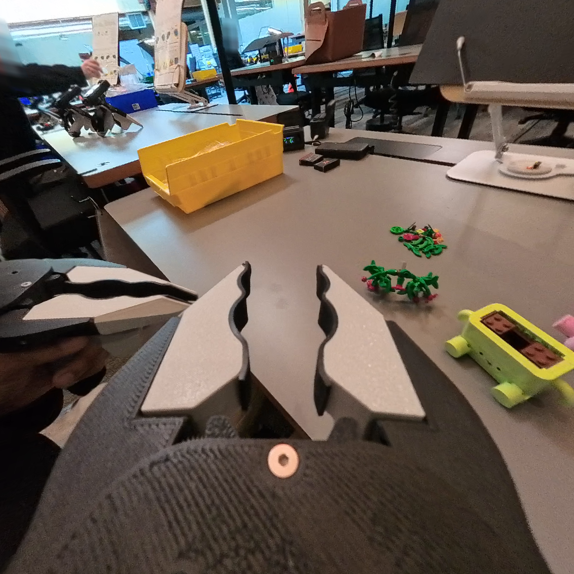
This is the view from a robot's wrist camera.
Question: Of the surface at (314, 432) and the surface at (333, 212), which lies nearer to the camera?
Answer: The surface at (314, 432) is closer.

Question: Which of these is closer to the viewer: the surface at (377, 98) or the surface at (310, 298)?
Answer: Closer: the surface at (310, 298)

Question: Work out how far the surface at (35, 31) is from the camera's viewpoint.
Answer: About 391.1 cm.

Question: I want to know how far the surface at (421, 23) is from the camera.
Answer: The surface at (421, 23) sits about 193.3 cm away.

